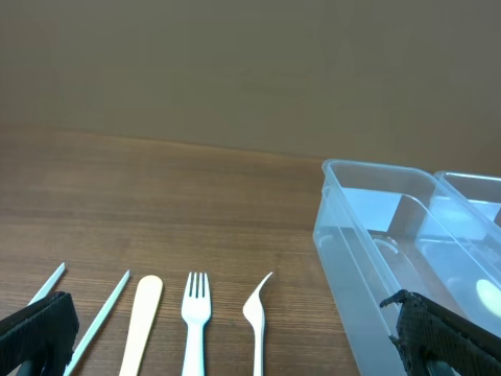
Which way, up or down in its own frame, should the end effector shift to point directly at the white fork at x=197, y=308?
Down
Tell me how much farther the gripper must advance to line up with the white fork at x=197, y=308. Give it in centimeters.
15.2 centimeters
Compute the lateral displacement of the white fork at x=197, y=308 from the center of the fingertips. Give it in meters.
Left: 0.036 meters
